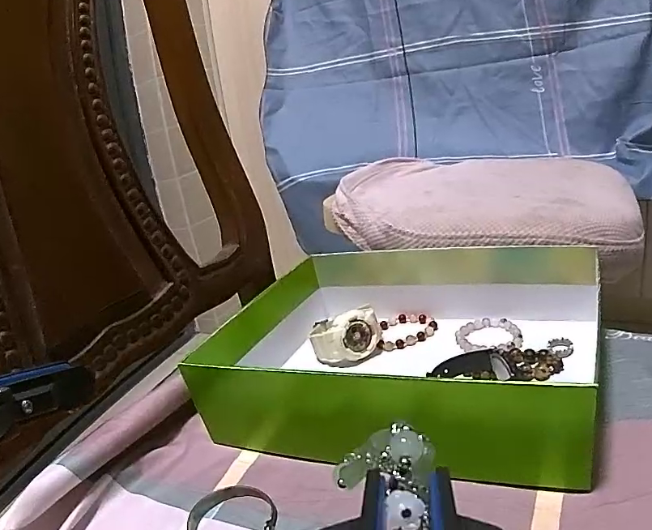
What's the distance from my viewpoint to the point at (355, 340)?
42cm

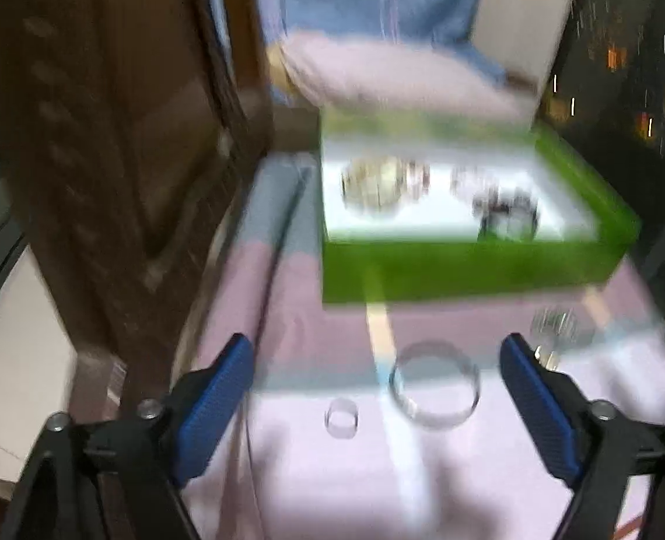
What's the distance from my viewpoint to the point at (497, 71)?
81cm

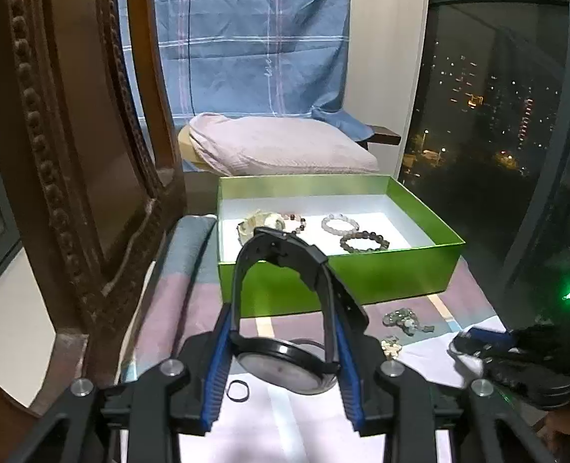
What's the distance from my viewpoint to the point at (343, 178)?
47cm

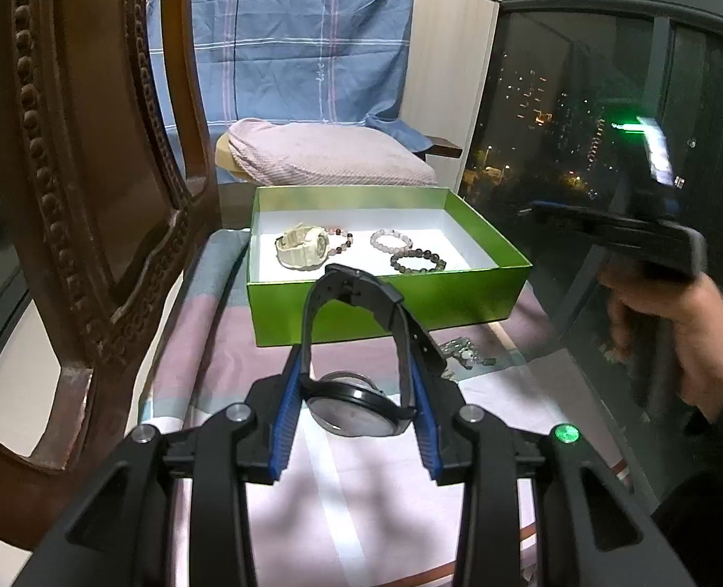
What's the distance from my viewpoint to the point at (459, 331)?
33cm

